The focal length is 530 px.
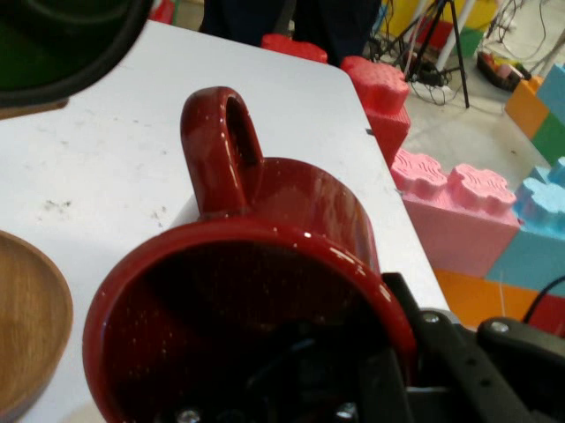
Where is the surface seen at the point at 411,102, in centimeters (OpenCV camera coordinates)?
(62.8, -53.0, 261.4)

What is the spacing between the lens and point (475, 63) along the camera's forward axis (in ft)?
11.536

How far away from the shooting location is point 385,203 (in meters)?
0.526

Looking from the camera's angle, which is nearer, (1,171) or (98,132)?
(1,171)

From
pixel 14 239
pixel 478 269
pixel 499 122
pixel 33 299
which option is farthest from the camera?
pixel 499 122

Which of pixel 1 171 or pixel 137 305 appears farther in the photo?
pixel 1 171

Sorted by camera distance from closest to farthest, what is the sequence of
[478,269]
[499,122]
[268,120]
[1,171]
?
[1,171]
[268,120]
[478,269]
[499,122]

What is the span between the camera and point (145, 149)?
486 mm

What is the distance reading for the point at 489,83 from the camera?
324.7 cm

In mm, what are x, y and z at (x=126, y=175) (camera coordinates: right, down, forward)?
(-130, -29, 447)

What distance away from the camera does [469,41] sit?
3.439m

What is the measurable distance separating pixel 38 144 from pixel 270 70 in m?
0.357

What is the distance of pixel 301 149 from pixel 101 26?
379 mm

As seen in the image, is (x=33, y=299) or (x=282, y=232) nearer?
(x=282, y=232)

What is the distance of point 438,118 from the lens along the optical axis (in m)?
2.543

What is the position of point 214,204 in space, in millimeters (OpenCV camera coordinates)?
(-18, -2, 139)

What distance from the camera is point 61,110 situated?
1.640 ft

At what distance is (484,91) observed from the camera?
10.112ft

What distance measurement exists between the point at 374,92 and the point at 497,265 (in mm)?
509

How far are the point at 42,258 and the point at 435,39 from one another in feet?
10.531

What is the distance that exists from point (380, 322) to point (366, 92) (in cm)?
84.0

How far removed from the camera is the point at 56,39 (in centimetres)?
18.7

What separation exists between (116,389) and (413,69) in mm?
2801
